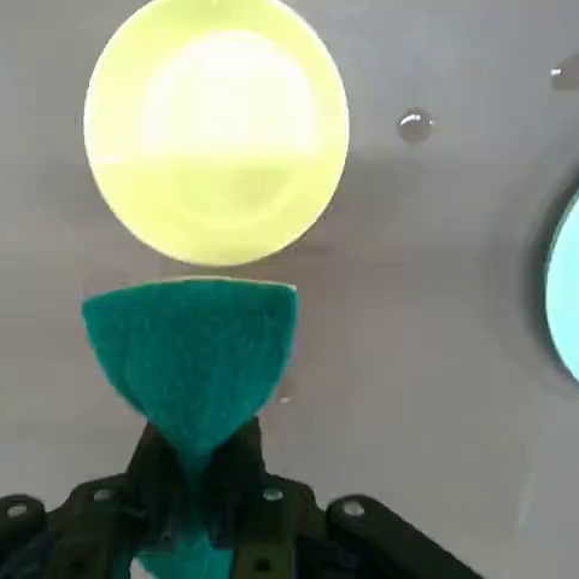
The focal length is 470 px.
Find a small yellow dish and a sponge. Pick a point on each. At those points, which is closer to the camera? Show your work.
Small yellow dish: at (217, 126), depth ≈ 24.4 cm
Sponge: at (193, 349), depth ≈ 13.2 cm
Depths: 13.2 < 24.4
Answer: sponge
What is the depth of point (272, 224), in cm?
23.9
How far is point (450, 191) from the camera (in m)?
0.248
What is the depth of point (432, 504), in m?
0.320
